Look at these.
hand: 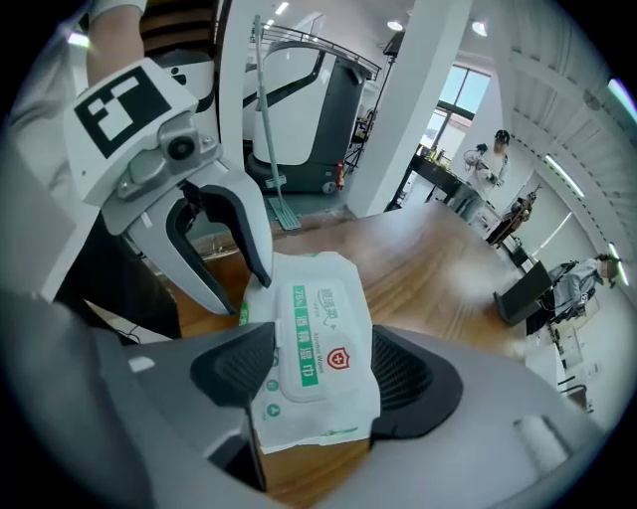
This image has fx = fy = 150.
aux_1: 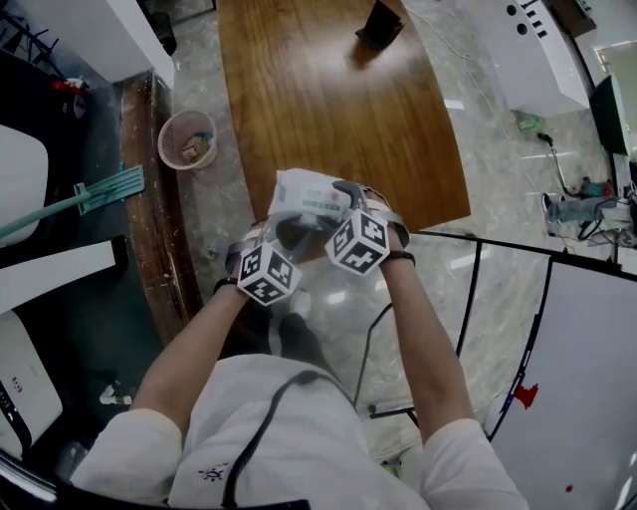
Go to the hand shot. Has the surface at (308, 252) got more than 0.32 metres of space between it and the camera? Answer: No
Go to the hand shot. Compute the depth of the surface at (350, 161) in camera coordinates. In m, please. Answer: About 1.579 metres
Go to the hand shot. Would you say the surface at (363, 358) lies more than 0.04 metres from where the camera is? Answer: Yes
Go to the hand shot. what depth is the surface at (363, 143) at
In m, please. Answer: About 1.405 metres
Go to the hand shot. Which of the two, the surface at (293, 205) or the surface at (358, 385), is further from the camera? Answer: The surface at (293, 205)
